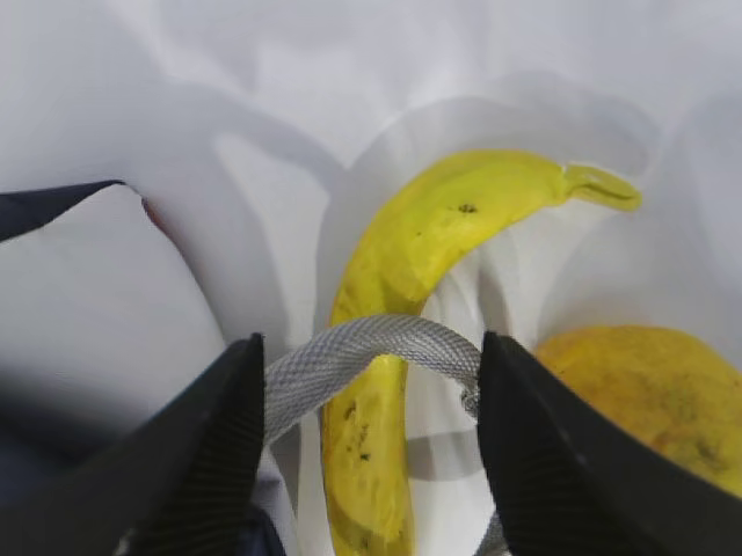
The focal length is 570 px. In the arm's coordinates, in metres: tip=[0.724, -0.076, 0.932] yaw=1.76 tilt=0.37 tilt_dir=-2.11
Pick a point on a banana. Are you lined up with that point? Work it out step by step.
Banana: pixel (400, 266)
Spot straight below the gripper: (418, 301)
Offset right in the picture ≈ -0.006 m
Offset up in the picture ≈ 0.011 m
Picture right, in the arm's axes = (cos(yaw), sin(yaw)) = (cos(1.76), sin(1.76)) = (-0.188, 0.982)
Picture up, in the arm's axes = (-sin(yaw), cos(yaw)) = (-0.982, -0.188)
Move = offset right × picture right + offset up × picture up = -0.006 × (-0.188, 0.982) + 0.011 × (-0.982, -0.188) = (-0.010, -0.008) m
New position = tip + move = (0.724, -0.076) + (-0.010, -0.008) = (0.714, -0.084) m
Length of the move = √((-0.010)² + (-0.008)²) = 0.013 m
Lined up (within 0.02 m)? 0.013 < 0.02, so yes
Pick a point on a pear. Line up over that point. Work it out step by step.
Pear: pixel (649, 395)
Spot straight below the gripper: (418, 301)
Offset right in the picture ≈ 0.068 m
Offset up in the picture ≈ -0.022 m
Picture right, in the arm's axes = (cos(yaw), sin(yaw)) = (cos(1.76), sin(1.76)) = (-0.188, 0.982)
Picture up, in the arm's axes = (-sin(yaw), cos(yaw)) = (-0.982, -0.188)
Move = offset right × picture right + offset up × picture up = 0.068 × (-0.188, 0.982) + (-0.022) × (-0.982, -0.188) = (0.009, 0.071) m
New position = tip + move = (0.724, -0.076) + (0.009, 0.071) = (0.733, -0.005) m
Length of the move = √(0.009² + 0.071²) = 0.072 m
Lined up already (within 0.02 m)? 0.072 ≥ 0.02, so no
